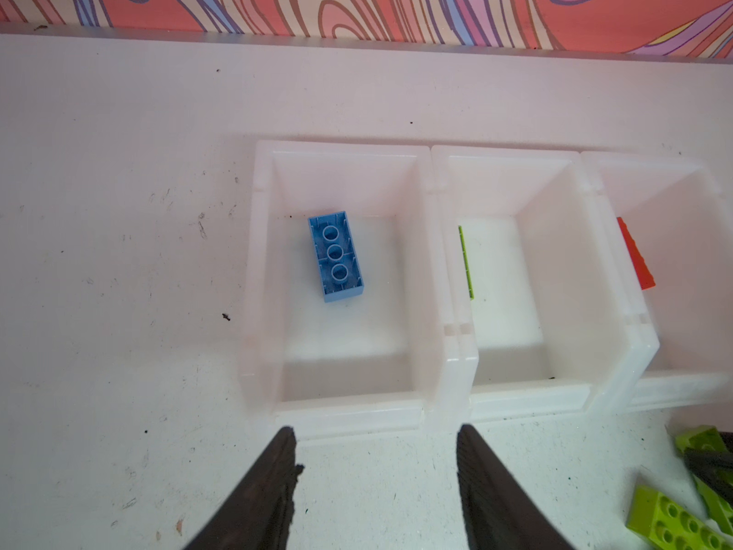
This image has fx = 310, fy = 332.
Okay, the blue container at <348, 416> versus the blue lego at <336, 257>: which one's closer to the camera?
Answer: the blue container
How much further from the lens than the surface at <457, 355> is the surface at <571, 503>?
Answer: around 5.3 centimetres
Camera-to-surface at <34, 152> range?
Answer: around 27.5 centimetres
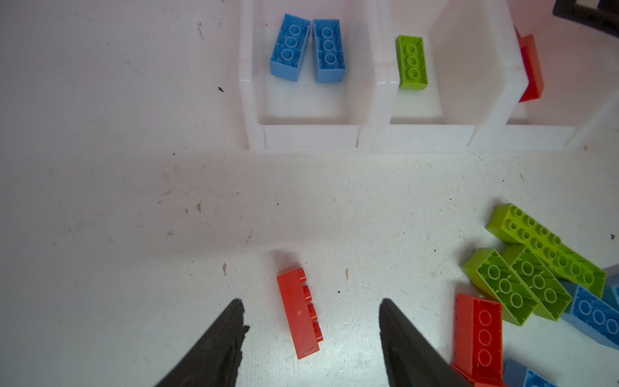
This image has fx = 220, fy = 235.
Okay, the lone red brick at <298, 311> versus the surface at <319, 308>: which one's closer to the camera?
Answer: the lone red brick at <298, 311>
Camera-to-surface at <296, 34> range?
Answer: around 25.3 centimetres
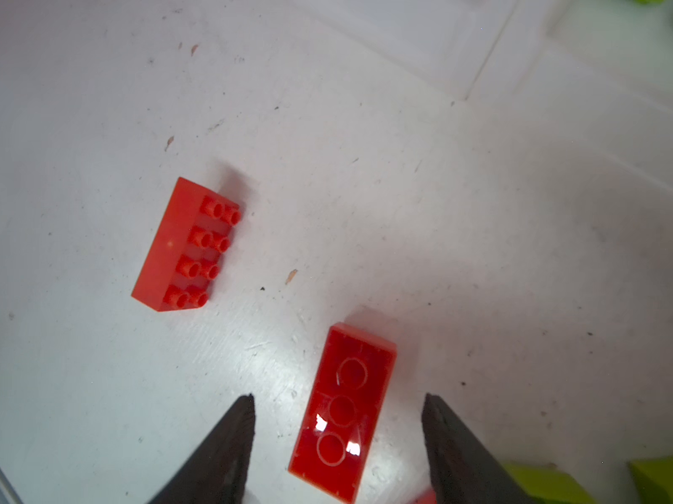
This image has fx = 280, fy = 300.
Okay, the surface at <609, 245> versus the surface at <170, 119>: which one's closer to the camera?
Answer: the surface at <609, 245>
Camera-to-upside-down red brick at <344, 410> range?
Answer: around 12.7 centimetres
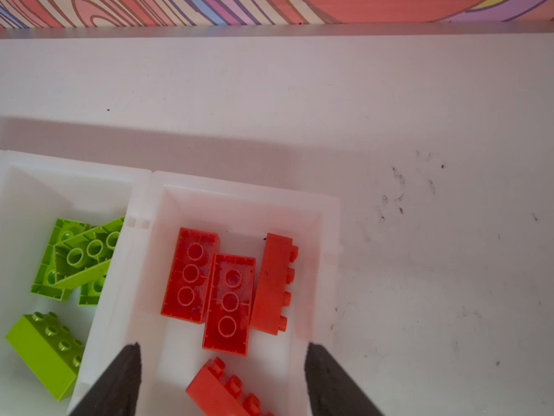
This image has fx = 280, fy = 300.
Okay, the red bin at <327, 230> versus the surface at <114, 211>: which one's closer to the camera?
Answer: the red bin at <327, 230>
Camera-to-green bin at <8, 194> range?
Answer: around 17.1 centimetres
